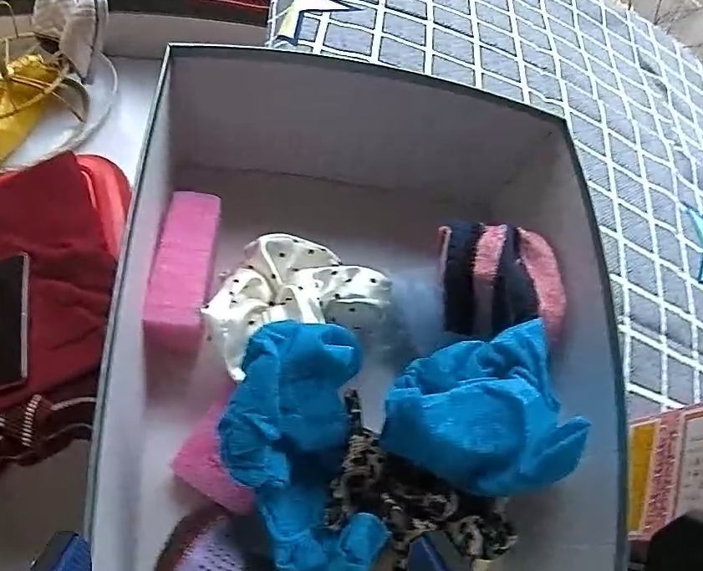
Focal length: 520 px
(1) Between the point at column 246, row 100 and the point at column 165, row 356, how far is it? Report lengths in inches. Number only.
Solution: 5.4
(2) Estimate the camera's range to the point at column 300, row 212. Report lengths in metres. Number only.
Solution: 0.295
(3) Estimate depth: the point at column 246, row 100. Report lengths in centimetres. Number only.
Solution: 24.6
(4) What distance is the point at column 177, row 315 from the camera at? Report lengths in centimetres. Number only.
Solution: 20.7
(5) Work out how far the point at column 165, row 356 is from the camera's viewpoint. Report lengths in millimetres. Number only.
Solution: 242
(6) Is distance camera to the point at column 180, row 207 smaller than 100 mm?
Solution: no
